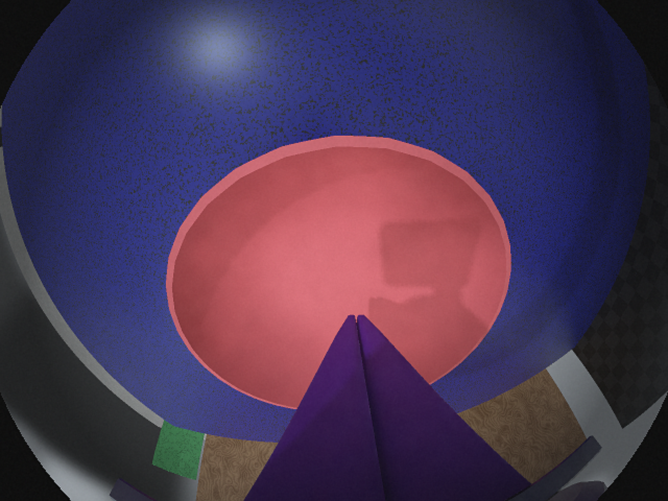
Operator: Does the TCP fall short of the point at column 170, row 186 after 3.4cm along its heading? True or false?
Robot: false
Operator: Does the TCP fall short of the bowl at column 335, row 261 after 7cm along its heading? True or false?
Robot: false
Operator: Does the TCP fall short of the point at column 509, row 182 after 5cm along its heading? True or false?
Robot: false
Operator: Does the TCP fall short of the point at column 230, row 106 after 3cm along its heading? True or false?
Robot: false
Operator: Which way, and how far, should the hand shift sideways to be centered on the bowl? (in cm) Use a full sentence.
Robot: The off-center distance of the bowl from the gripper centerline is 0.8cm to the left.
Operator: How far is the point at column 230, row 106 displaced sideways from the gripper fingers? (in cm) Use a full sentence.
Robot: Seen from the wrist camera, the point at column 230, row 106 is offset from the fingertips by 5.4cm to the left.
